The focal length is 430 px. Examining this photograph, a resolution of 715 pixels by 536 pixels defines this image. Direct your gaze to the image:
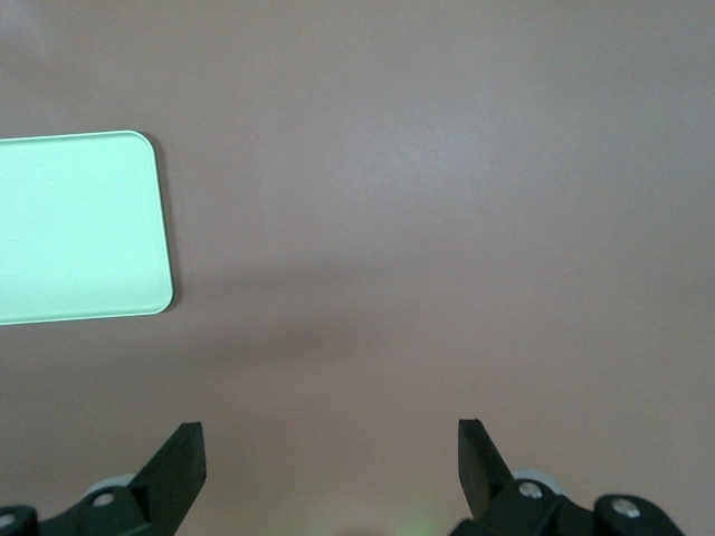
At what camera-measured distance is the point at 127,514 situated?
0.321 feet

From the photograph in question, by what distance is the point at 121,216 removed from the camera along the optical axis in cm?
62.5

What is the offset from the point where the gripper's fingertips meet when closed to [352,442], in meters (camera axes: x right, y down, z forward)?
(-0.002, 0.216, 0.523)

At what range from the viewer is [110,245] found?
631mm

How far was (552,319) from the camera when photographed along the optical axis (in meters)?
0.658

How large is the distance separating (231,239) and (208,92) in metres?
0.209

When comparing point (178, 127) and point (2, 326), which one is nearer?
point (178, 127)

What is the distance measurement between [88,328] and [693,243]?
0.923 meters

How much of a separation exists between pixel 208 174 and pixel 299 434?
0.423 meters

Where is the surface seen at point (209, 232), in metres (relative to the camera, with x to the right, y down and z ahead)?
(-0.221, -0.054, 0.634)

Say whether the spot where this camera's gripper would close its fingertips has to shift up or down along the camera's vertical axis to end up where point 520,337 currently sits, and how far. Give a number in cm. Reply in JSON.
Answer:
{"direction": "down", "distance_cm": 4.5}

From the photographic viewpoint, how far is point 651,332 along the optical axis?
0.662m

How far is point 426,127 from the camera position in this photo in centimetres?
61.3

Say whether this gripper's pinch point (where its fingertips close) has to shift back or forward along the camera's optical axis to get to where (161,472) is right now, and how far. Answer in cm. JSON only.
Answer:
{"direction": "back", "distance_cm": 4.7}

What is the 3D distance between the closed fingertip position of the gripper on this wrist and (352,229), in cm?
48.6

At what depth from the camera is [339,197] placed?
628 mm

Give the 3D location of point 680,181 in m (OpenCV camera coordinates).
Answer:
(0.470, -0.130, 0.627)

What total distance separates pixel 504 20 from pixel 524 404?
0.568 m

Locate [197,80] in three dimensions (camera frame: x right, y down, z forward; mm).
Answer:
(-228, -265, 601)

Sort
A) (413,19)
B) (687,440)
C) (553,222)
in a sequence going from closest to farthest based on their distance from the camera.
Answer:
(413,19) → (553,222) → (687,440)

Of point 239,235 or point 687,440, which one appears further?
point 687,440

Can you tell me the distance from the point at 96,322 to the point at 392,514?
1.839 ft

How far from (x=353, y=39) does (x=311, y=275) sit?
337 mm

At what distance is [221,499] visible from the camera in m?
0.701

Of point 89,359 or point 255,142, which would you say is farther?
point 89,359

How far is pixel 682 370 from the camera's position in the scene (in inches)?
26.45

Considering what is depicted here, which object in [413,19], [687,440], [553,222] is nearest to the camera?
[413,19]
